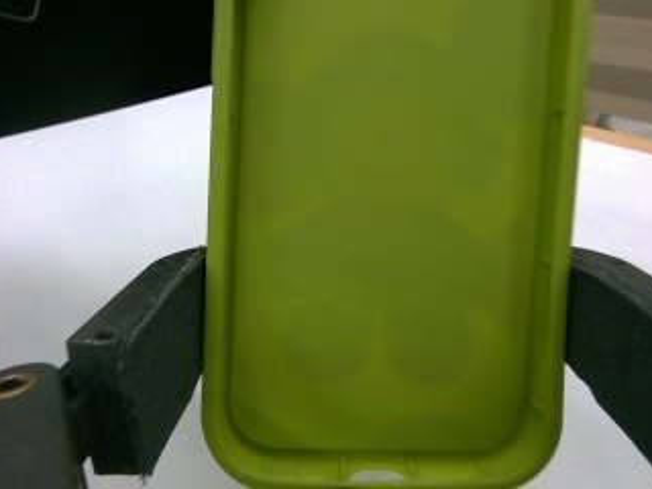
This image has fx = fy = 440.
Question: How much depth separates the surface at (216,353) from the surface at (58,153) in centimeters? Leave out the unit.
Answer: 29.5

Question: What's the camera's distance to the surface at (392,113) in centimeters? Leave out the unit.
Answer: 9.6

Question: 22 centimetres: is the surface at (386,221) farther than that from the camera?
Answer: No

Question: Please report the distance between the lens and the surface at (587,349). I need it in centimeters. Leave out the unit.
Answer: 8.1

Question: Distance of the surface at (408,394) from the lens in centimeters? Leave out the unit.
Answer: 9.6

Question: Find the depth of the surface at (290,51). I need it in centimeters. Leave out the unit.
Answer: 9.5

